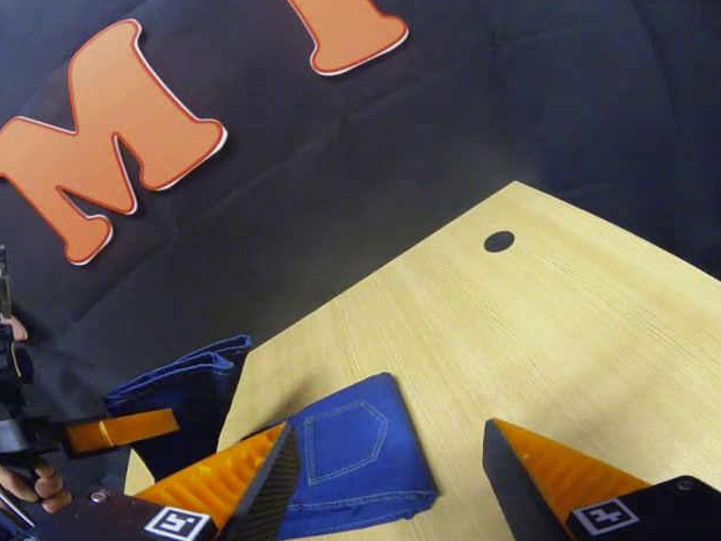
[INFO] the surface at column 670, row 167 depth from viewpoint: 51cm
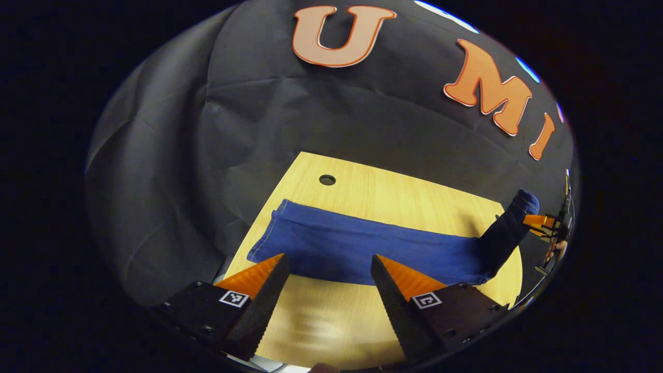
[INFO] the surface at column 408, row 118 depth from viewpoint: 43cm
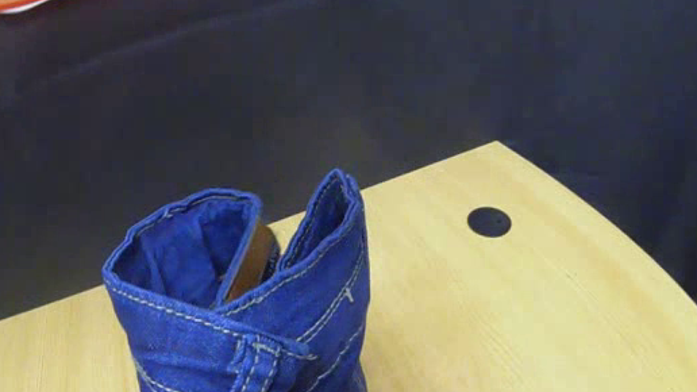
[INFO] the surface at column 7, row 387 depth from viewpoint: 32cm
